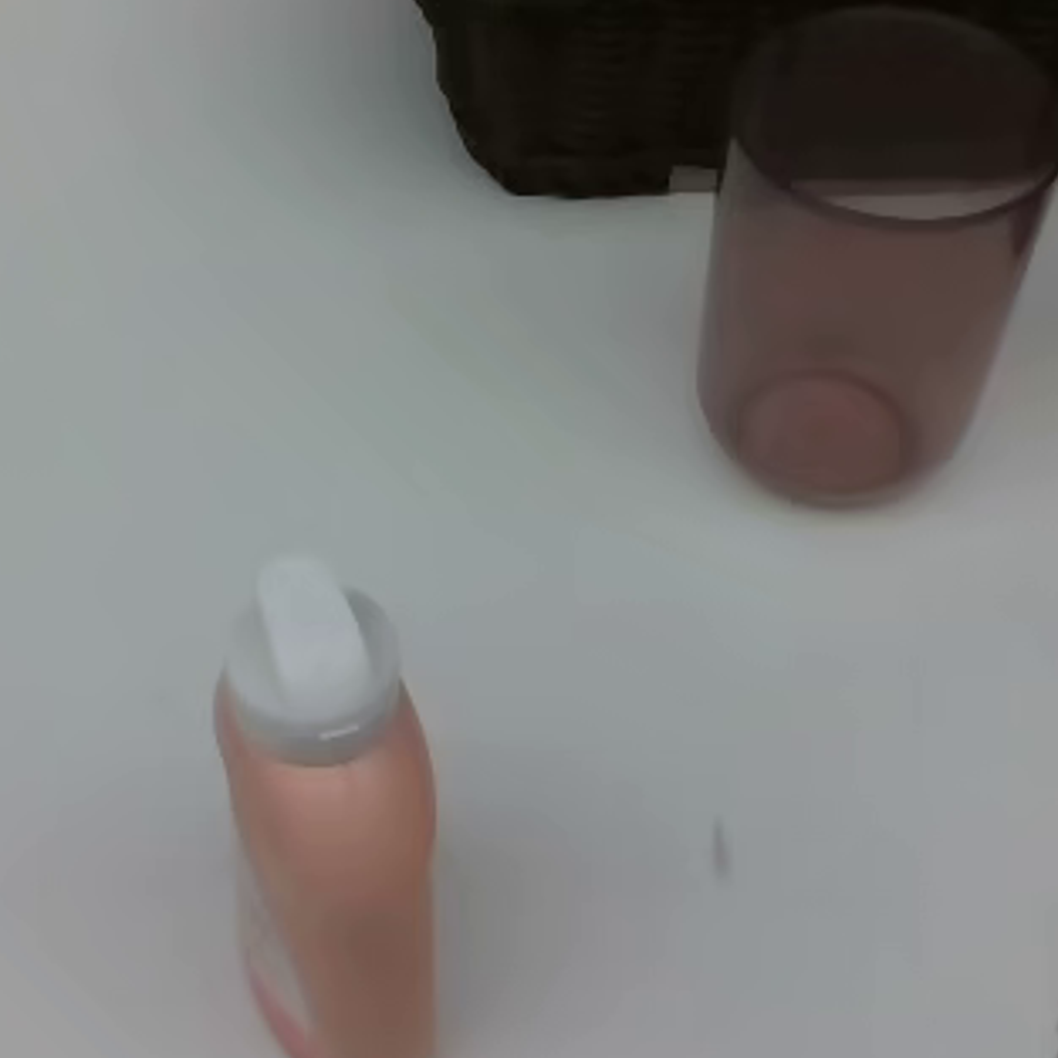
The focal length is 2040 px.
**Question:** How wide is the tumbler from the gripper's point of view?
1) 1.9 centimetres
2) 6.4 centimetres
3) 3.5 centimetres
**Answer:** 2

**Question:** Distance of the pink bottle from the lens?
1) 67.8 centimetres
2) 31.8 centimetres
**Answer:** 2

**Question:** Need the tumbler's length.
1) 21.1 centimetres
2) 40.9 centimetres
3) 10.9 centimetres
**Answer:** 3

